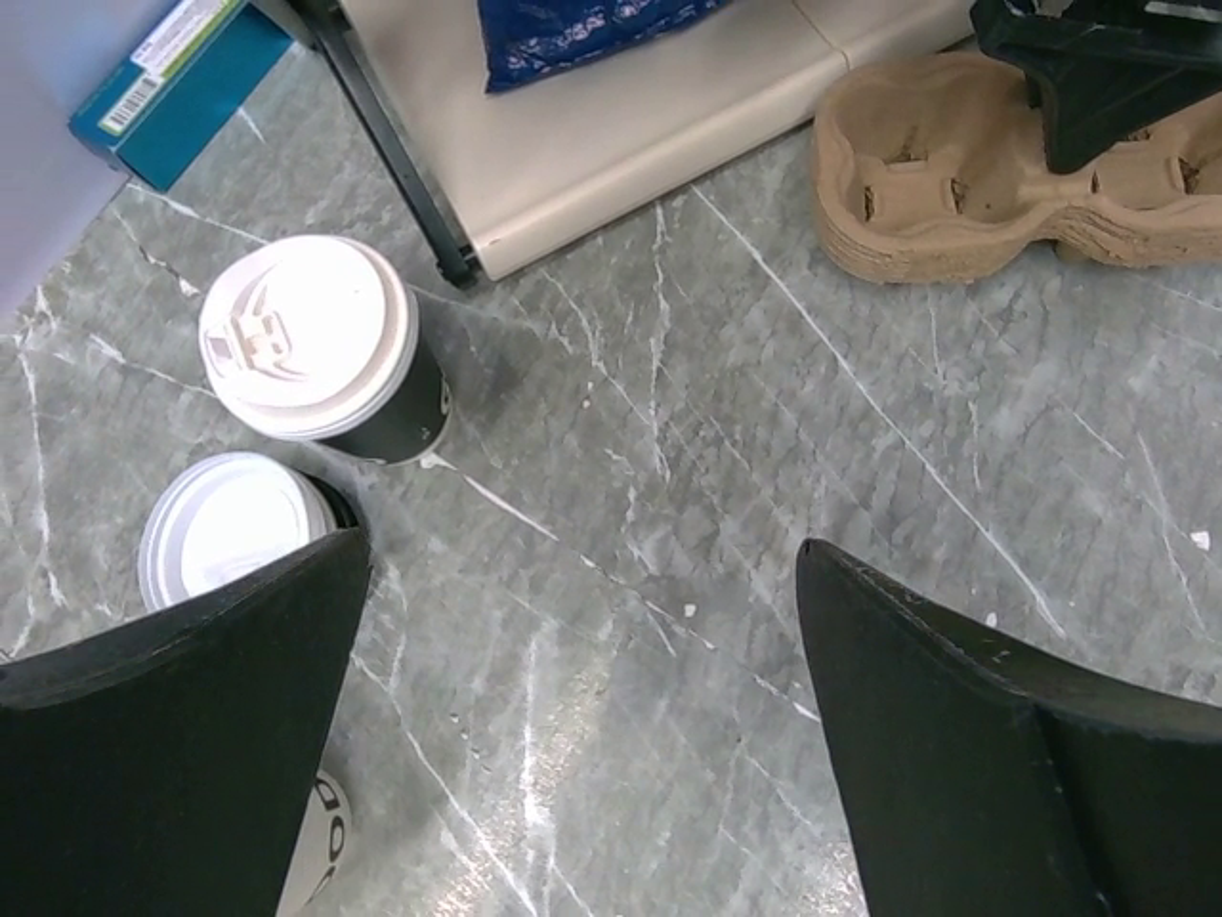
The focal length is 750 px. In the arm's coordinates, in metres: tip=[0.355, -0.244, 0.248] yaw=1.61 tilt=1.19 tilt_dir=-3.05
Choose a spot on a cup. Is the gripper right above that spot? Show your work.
Cup: at (316, 354)
Going straight down, the gripper lands at: (657, 639)
Gap right in the picture ≈ -0.129 m
Gap up in the picture ≈ 0.102 m
Picture right, in the arm's axes = (cos(yaw), sin(yaw)) = (cos(1.61), sin(1.61)) = (-0.039, 0.999)
Picture up, in the arm's axes = (-sin(yaw), cos(yaw)) = (-0.999, -0.039)
Move = gap right · picture right + gap up · picture up = -0.129 · (-0.039, 0.999) + 0.102 · (-0.999, -0.039) = (-0.097, -0.133) m
New position = tip + move = (0.355, -0.244) + (-0.097, -0.133) = (0.258, -0.377) m
Distance to move = √((-0.097)² + (-0.133)²) = 0.165 m
Lined up (within 0.02 m)? 0.165 ≥ 0.02, so no
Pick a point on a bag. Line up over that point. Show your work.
Bag: at (537, 39)
Going straight down, the gripper lands at: (657, 639)
Gap right in the picture ≈ -0.061 m
Gap up in the picture ≈ 0.321 m
Picture right, in the arm's axes = (cos(yaw), sin(yaw)) = (cos(1.61), sin(1.61)) = (-0.039, 0.999)
Picture up, in the arm's axes = (-sin(yaw), cos(yaw)) = (-0.999, -0.039)
Move = gap right · picture right + gap up · picture up = -0.061 · (-0.039, 0.999) + 0.321 · (-0.999, -0.039) = (-0.318, -0.073) m
New position = tip + move = (0.355, -0.244) + (-0.318, -0.073) = (0.037, -0.317) m
Distance to move = √((-0.318)² + (-0.073)²) = 0.326 m
Lined up before the move (within 0.02 m)? 0.326 ≥ 0.02, so no
